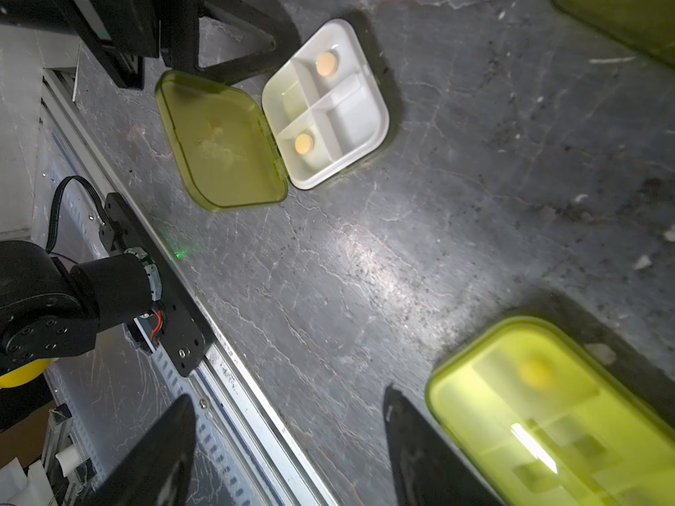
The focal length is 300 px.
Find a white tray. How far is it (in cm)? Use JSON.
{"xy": [326, 103], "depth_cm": 16.6}
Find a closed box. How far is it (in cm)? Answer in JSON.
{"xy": [559, 414], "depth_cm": 12.7}
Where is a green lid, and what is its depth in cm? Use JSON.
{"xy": [220, 142], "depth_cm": 17.1}
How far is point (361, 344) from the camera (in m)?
0.195
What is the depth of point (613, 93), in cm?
11.5
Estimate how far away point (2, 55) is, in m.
0.377
